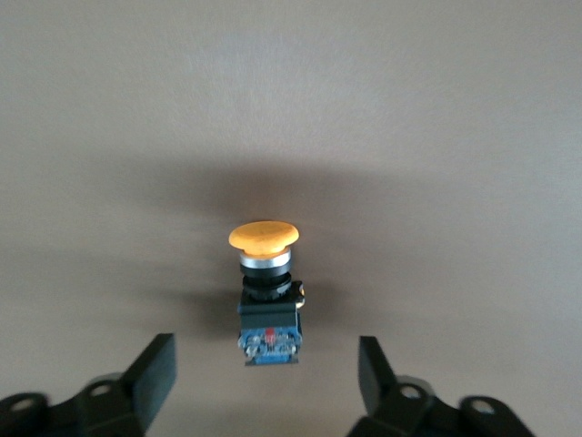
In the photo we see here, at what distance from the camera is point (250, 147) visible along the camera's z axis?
0.20 m

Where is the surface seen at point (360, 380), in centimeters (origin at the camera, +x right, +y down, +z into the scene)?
(2.8, 6.7, 14.6)

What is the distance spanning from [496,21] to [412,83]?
5.6cm

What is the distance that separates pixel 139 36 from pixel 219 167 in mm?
82

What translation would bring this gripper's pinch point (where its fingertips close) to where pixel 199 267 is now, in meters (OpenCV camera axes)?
(-0.048, -0.030, 0.055)

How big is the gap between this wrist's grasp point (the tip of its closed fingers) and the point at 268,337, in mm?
32

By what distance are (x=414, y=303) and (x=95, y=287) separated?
8.03 inches

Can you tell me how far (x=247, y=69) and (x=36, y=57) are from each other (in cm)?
11.5

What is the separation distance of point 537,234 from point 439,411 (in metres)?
0.17

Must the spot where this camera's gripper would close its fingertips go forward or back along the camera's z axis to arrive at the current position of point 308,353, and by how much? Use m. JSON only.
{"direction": "forward", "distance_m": 0.070}

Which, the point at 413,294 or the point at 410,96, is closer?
the point at 410,96

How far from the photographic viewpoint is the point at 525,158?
0.21 metres

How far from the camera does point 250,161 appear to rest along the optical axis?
0.676ft

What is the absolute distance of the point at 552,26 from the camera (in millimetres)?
194

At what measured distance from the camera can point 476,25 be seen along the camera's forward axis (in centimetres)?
19.3

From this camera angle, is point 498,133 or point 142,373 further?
point 498,133

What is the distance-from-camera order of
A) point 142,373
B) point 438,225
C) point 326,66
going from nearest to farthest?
point 142,373 → point 326,66 → point 438,225

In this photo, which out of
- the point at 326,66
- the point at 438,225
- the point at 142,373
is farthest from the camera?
the point at 438,225

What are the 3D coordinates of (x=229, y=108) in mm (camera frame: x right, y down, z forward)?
(-36, -63, 199)

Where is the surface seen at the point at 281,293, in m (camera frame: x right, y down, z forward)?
(-0.007, 0.041, 0.196)

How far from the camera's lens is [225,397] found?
239 mm

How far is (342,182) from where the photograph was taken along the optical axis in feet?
0.69

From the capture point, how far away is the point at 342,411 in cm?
24.5

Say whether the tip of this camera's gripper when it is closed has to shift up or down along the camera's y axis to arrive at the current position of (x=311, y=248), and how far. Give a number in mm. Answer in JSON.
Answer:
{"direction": "up", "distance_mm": 42}

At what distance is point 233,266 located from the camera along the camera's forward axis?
0.720 feet

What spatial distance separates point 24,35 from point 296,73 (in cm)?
14.8

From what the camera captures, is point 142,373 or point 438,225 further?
point 438,225
